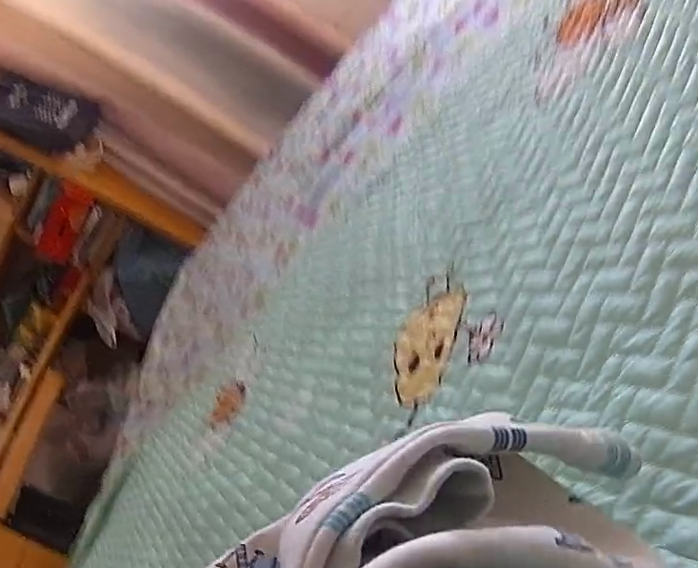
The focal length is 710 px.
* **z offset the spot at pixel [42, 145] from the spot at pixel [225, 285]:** 0.96 m
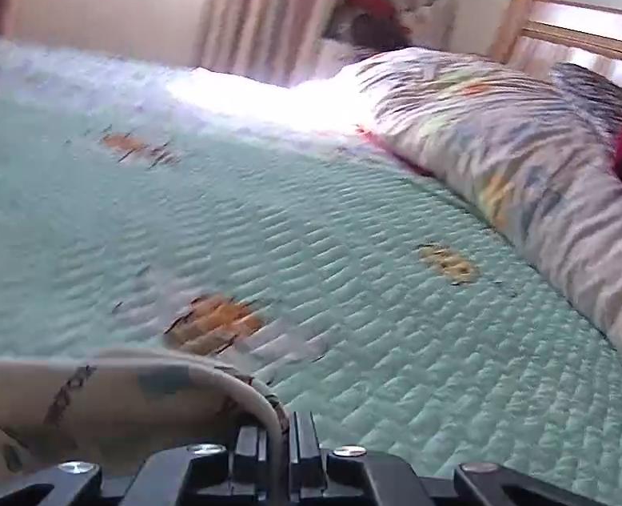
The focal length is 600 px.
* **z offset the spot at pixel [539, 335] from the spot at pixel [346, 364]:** 0.14 m
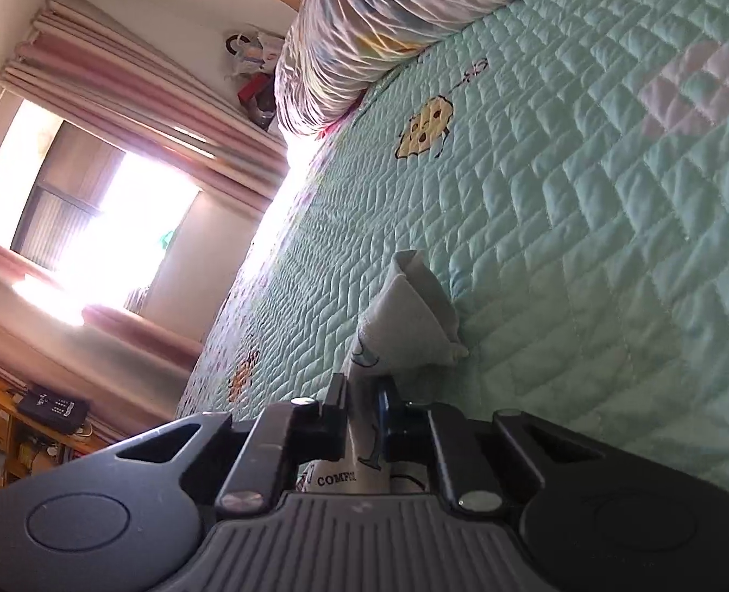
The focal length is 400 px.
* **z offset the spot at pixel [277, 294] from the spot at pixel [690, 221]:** 0.42 m
